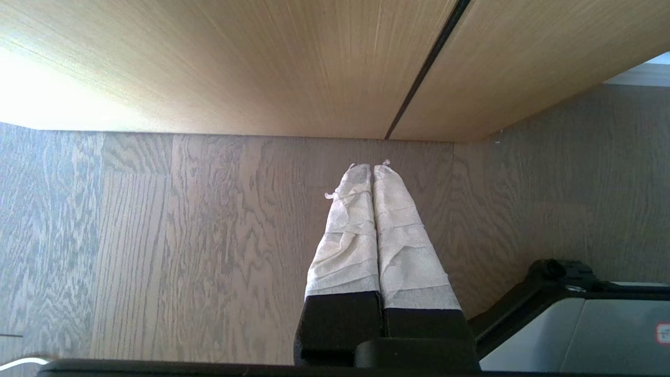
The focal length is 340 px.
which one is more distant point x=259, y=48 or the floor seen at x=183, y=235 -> floor seen at x=183, y=235
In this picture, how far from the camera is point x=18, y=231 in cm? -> 63.7
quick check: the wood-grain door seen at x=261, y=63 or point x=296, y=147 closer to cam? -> wood-grain door seen at x=261, y=63
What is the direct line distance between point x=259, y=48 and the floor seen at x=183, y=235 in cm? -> 47.3
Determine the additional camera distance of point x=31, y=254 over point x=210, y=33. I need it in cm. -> 40.7
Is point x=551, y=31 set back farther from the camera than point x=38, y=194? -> No
